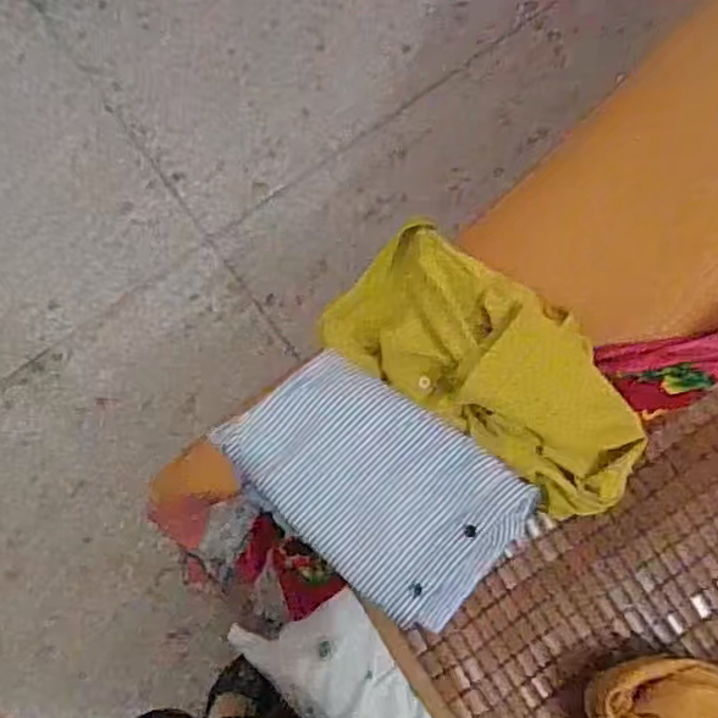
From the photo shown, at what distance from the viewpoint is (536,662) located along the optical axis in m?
0.728

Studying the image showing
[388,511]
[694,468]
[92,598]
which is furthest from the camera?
[92,598]

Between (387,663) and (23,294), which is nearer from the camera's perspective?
(387,663)

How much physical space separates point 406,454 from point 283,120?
825 mm

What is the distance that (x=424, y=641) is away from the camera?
28.69 inches

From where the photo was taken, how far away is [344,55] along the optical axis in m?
1.393

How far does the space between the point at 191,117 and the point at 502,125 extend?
1.722 feet

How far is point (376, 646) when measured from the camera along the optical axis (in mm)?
724

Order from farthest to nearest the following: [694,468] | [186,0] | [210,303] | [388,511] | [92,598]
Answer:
[186,0], [210,303], [92,598], [694,468], [388,511]

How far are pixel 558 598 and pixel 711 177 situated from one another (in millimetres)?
443

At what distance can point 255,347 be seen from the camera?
4.068 feet

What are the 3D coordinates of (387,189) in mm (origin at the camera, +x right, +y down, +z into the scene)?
(52, -269, 1340)

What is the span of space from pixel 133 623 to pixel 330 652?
0.532 meters

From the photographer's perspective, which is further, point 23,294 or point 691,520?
point 23,294

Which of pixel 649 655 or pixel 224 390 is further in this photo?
pixel 224 390

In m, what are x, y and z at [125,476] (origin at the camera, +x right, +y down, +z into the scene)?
(-0.370, 0.197, 1.184)

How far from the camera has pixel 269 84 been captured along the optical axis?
138.3cm

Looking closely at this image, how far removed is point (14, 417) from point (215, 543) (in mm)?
596

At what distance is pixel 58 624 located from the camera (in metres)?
1.135

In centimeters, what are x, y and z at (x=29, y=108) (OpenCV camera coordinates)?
(-55.6, -40.4, 138.7)

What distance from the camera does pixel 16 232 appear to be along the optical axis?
51.25 inches

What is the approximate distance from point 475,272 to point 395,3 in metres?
0.838

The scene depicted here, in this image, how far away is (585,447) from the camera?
690 mm
